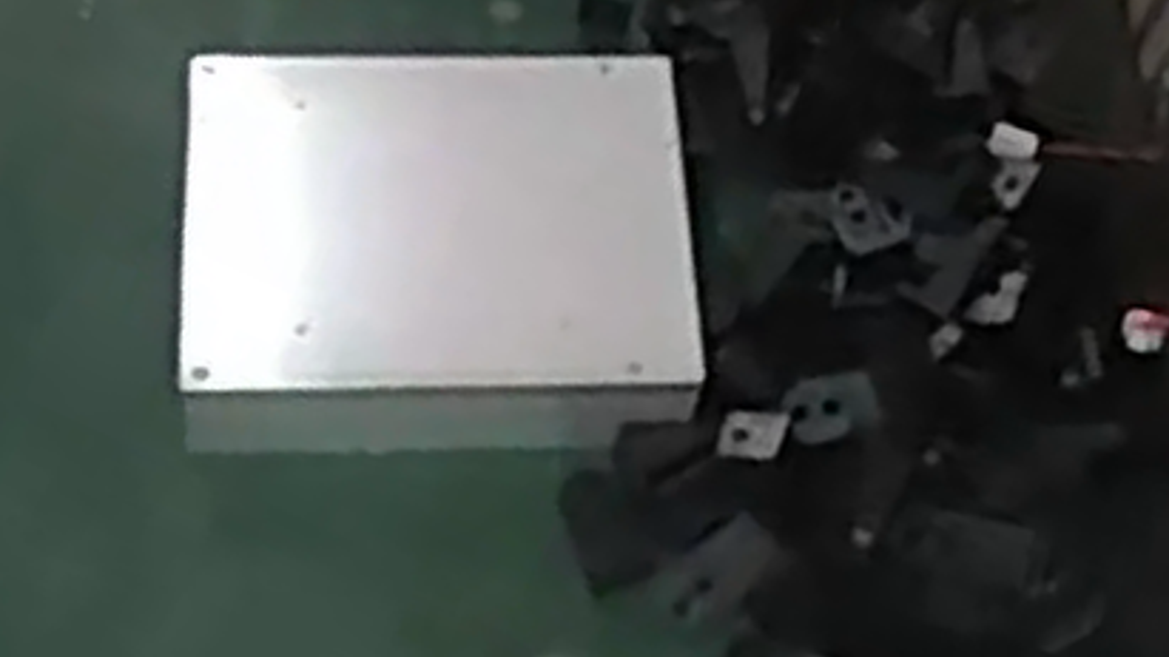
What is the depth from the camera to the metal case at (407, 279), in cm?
68.1
